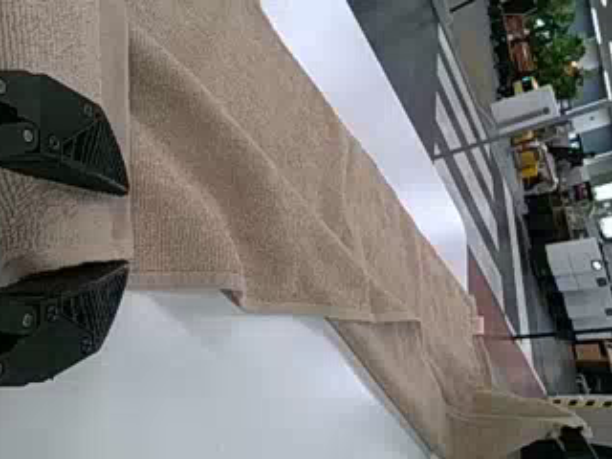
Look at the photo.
Of the towel near 247,173 and the point at 555,218, is the latter farther from the camera?
Answer: yes
Please verify whether the lens is less than 100 centimetres from the point at 350,92.
Answer: yes
I'd like the distance from the camera to the point at 153,215. Roughly is fine. Say it as you would aloud.
Answer: twenty-three centimetres
Report the point-to-point distance between the point at 454,58 and the towel near 247,173. Roughly is fine. Say it as you would aloud.
Answer: six hundred eighty-four centimetres
Which is nearer to the camera, would you say: the point at 415,253 or the point at 519,268?
Answer: the point at 415,253
Is distance camera to the point at 454,58 smaller than 300 centimetres?
Answer: no
From the camera's point of view, is the point at 186,94 more than 19 centimetres away?
Answer: yes
